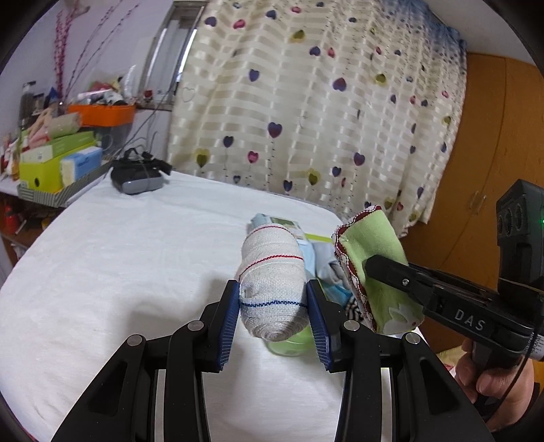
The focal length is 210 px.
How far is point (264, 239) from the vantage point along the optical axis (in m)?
0.143

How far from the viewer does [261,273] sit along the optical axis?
0.117 metres

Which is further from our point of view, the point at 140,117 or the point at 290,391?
the point at 140,117

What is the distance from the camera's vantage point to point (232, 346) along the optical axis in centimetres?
22.2

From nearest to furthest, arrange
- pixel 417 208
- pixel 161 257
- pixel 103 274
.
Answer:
pixel 103 274, pixel 161 257, pixel 417 208

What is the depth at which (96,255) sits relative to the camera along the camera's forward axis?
247 mm

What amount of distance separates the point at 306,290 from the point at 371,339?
53 mm

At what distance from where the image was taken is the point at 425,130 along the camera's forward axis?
2.497 ft

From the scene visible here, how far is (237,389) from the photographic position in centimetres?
17.5

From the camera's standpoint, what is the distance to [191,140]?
0.654m

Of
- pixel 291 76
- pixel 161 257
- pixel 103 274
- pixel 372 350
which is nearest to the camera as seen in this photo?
pixel 372 350

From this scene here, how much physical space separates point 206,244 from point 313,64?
0.722 meters

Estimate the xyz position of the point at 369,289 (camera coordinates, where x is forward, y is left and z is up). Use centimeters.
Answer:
(15.8, -8.2, -4.9)

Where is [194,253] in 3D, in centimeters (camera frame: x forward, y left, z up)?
(34.0, 13.1, -3.9)

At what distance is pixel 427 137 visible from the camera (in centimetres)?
76.7

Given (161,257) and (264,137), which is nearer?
(161,257)

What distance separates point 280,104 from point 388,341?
0.825m

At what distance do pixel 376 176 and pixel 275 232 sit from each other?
3.139 feet

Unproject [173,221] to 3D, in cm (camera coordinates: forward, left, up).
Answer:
(39.5, 20.1, 1.9)

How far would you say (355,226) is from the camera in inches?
6.39

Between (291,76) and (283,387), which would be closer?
(283,387)

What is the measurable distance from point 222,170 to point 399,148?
0.833 meters

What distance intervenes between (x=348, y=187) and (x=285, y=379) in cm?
93.0
